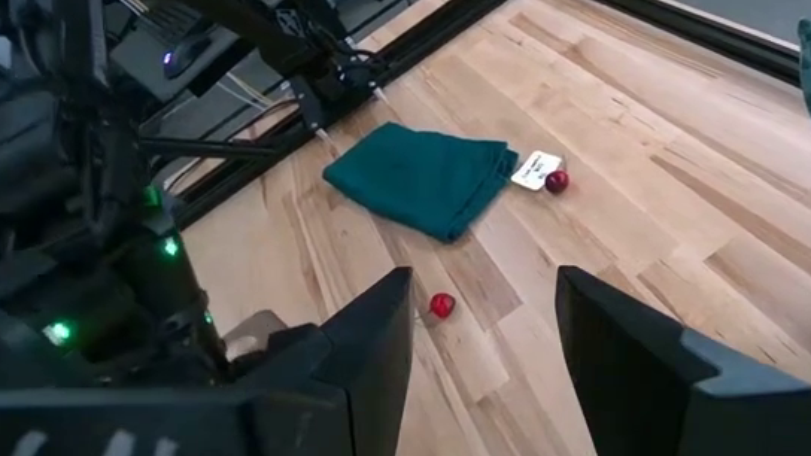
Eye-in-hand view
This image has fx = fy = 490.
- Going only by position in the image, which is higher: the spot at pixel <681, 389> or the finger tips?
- the finger tips
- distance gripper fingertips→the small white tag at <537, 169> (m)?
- approx. 0.418 metres
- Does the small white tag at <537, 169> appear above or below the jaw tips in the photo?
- above
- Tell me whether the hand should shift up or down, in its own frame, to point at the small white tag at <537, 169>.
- down
